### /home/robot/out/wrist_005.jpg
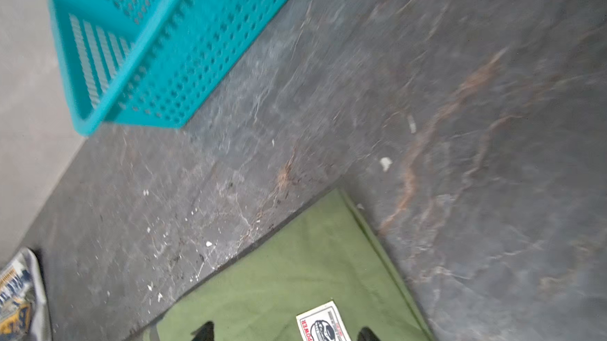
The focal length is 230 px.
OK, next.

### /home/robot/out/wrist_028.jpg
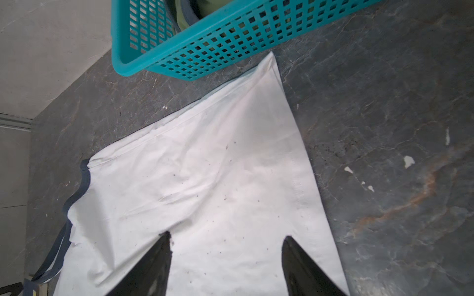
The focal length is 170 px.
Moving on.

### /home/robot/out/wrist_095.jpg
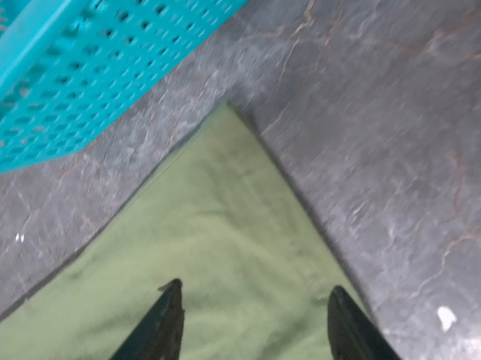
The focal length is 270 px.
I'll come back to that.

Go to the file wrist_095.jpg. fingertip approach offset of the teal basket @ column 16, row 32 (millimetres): 29
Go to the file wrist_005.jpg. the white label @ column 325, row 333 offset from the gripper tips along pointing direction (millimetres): 70
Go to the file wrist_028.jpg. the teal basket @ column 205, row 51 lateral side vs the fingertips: left
